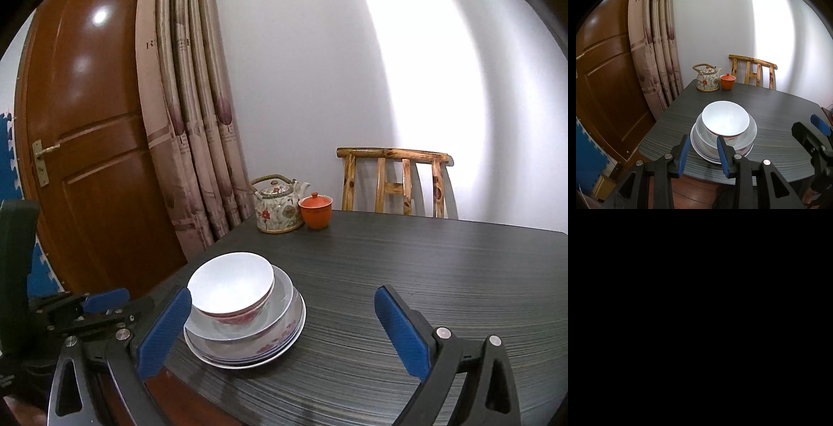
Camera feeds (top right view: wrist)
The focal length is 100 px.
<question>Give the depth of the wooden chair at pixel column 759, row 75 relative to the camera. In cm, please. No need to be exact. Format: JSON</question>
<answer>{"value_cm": 65}</answer>
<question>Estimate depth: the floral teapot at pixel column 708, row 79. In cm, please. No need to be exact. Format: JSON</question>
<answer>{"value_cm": 49}</answer>
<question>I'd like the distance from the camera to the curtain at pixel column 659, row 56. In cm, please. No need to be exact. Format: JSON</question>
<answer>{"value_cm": 65}</answer>
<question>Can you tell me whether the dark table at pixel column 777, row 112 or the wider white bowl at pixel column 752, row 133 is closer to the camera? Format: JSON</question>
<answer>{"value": "wider white bowl"}</answer>
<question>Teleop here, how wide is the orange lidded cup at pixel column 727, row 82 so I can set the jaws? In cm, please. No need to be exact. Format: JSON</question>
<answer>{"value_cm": 8}</answer>
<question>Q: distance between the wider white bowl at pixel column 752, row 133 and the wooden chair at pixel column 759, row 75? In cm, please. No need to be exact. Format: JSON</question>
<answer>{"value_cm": 64}</answer>
